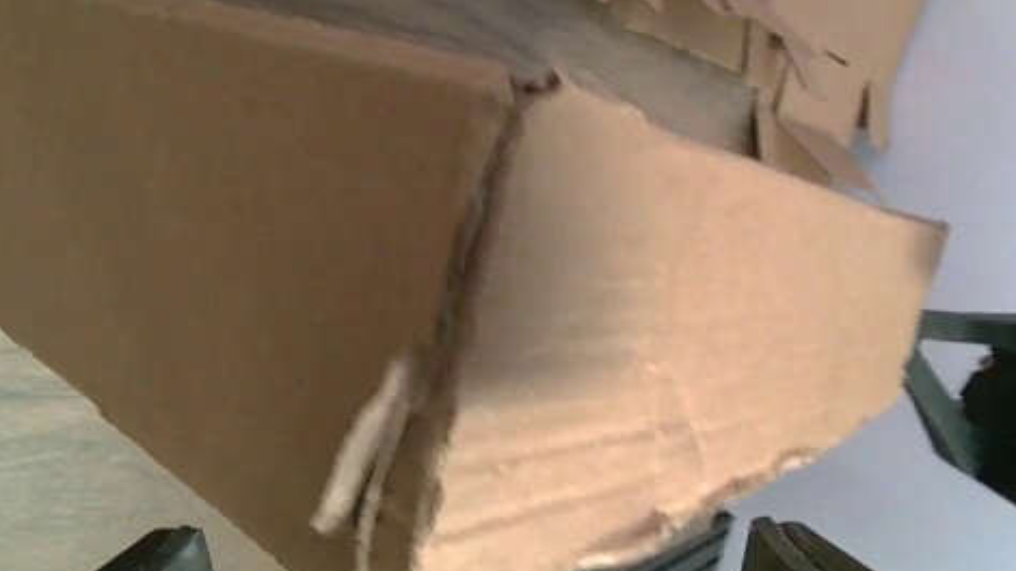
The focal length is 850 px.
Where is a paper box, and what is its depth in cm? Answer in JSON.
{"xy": [424, 310], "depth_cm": 8.9}
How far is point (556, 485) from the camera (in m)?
0.108
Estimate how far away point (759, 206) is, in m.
0.140
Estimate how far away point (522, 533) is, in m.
0.105
